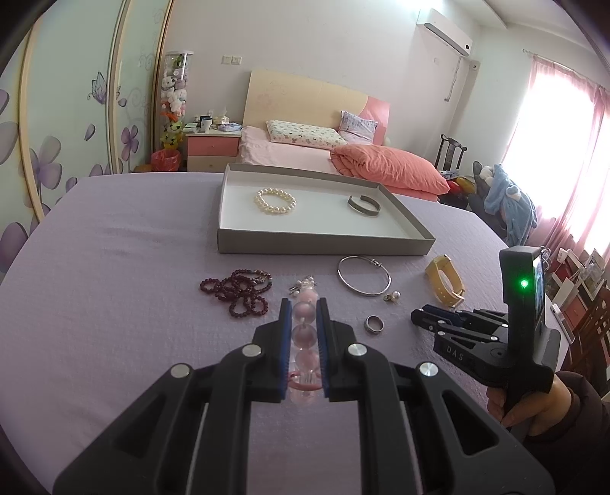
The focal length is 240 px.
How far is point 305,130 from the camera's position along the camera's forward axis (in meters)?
1.819

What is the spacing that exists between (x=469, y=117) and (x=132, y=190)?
341.3 cm

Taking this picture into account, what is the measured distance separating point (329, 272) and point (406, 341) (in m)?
0.122

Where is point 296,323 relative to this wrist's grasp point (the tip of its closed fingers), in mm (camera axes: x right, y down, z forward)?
(-4, 2, -18)

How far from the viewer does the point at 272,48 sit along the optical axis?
1.516 metres

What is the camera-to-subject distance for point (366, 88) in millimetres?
1962

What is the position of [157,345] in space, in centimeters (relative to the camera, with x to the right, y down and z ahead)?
(-12.4, 8.2, 15.8)

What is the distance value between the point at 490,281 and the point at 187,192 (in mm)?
589

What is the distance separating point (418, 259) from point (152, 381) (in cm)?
38.0

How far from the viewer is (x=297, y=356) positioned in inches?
4.05

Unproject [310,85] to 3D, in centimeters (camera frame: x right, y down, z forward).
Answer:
(5.7, -152.4, 179.4)

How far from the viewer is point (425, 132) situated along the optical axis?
8.042ft

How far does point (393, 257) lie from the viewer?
0.334 m

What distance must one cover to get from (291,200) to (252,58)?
2.038 m

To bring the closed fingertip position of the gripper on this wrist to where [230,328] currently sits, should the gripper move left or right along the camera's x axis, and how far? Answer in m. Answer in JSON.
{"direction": "left", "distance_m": 0.066}

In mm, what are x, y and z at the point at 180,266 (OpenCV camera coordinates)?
(-135, 20, 230)

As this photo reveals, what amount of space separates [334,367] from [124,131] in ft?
6.007

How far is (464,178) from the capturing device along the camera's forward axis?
1.937 metres

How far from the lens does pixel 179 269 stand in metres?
0.228

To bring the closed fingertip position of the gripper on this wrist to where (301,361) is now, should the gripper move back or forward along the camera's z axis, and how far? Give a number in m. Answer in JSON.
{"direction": "back", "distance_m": 0.030}

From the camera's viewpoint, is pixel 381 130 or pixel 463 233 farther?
pixel 381 130

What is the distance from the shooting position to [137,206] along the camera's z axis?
292 millimetres

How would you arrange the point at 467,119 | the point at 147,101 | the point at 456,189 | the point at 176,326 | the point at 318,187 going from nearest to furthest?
the point at 176,326, the point at 318,187, the point at 147,101, the point at 456,189, the point at 467,119

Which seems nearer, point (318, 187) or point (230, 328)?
point (230, 328)

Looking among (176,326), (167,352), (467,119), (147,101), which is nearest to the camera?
(167,352)

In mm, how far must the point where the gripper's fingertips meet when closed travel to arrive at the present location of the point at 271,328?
43
